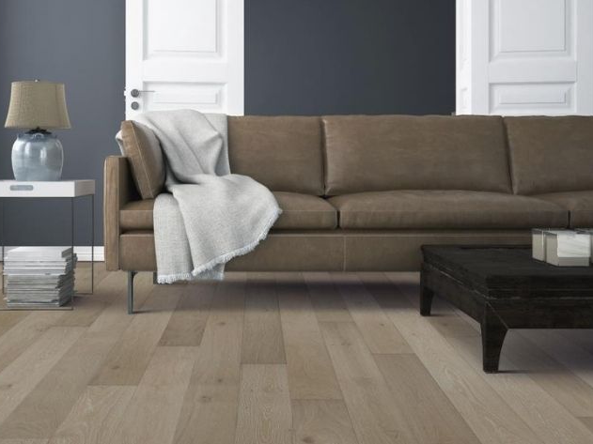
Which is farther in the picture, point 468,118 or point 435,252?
point 468,118

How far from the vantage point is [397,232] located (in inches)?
133

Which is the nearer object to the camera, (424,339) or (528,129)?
(424,339)

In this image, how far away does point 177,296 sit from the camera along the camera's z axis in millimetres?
3725

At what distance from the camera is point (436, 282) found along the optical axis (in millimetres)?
2961

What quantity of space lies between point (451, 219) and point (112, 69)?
2.78m

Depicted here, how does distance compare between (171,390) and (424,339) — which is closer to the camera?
(171,390)

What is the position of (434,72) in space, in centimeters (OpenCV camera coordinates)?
(111, -120, 657)

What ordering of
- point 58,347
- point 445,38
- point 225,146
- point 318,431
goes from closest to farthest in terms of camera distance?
point 318,431, point 58,347, point 225,146, point 445,38

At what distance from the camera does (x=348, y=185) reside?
3.90 m

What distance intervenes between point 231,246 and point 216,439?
159cm

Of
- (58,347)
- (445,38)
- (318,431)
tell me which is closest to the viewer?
(318,431)

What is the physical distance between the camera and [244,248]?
10.7 feet

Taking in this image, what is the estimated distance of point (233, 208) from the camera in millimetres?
3308

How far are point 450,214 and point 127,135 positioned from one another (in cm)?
136

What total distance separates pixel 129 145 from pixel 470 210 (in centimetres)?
143

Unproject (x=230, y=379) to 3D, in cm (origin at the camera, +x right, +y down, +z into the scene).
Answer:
(-18, 42, 221)

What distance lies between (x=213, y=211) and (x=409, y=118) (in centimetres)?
128

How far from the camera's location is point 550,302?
7.65 feet

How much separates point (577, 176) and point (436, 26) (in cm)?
304

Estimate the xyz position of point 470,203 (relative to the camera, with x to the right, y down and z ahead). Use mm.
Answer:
(717, -78, 3368)

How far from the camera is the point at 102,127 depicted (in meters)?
5.22

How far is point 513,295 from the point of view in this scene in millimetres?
2323
